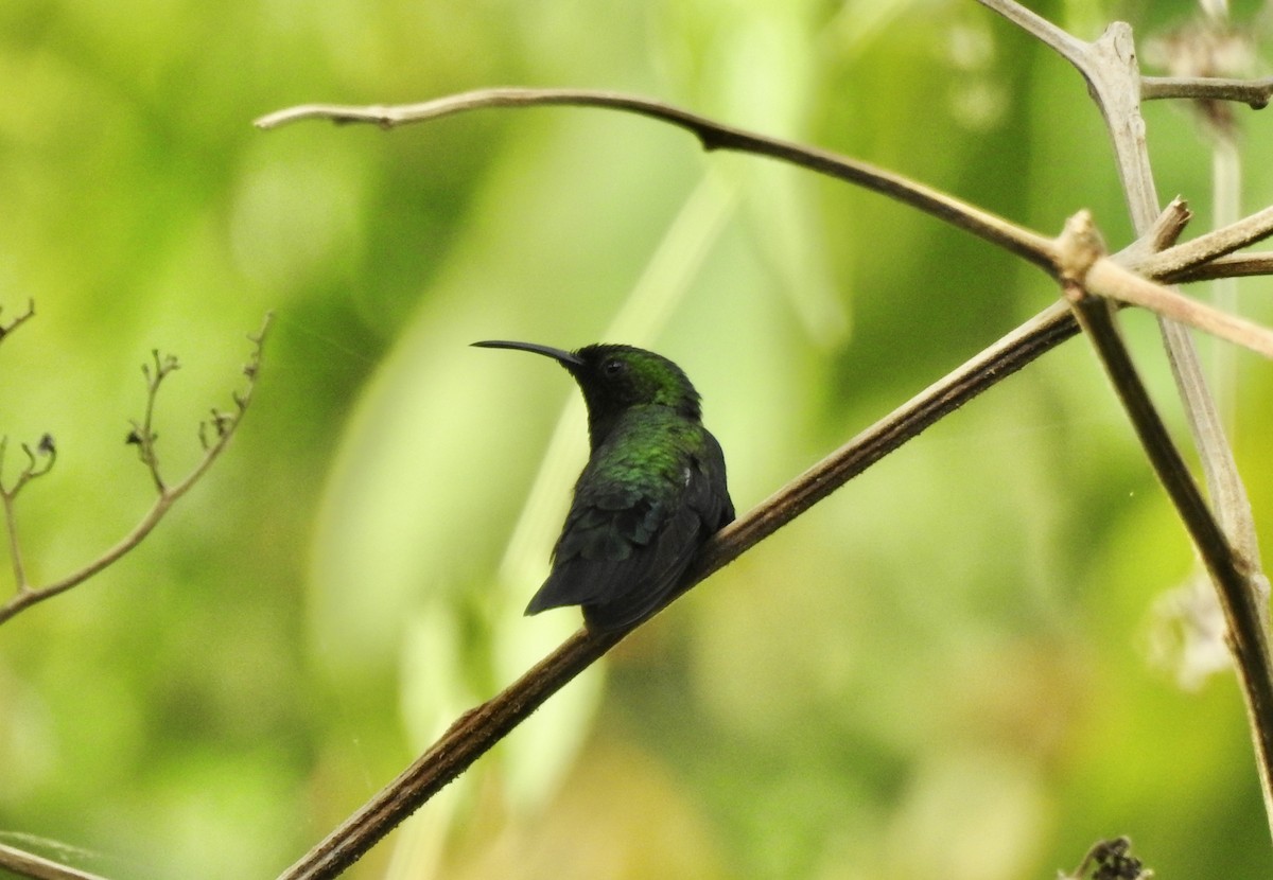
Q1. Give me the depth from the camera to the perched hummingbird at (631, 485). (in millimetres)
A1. 410

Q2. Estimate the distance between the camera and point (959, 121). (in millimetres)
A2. 588

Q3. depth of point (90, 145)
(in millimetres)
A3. 575

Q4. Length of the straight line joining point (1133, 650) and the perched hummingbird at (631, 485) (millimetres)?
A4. 221

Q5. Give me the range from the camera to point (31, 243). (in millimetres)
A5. 567

